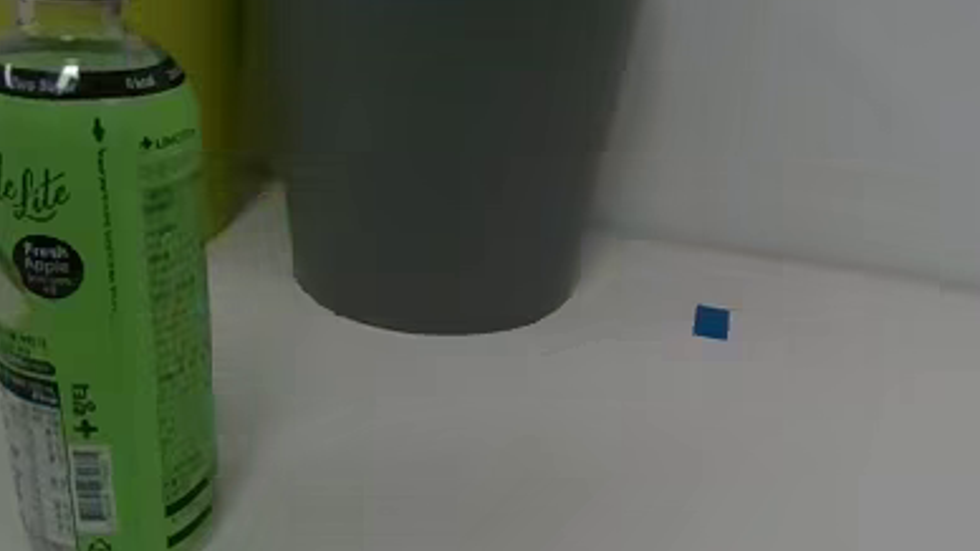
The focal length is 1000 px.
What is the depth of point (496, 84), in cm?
43.6
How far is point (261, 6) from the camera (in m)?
0.464
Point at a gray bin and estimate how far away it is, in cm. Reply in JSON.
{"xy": [448, 69], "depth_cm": 42.7}
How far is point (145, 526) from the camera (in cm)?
32.2
